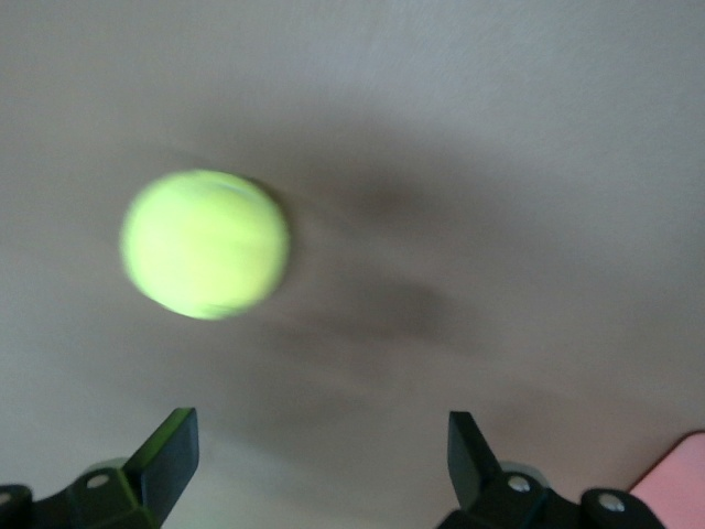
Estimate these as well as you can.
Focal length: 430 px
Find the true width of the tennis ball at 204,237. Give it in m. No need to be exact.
It measures about 0.09m.
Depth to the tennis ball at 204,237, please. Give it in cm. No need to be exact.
It's 20cm away.
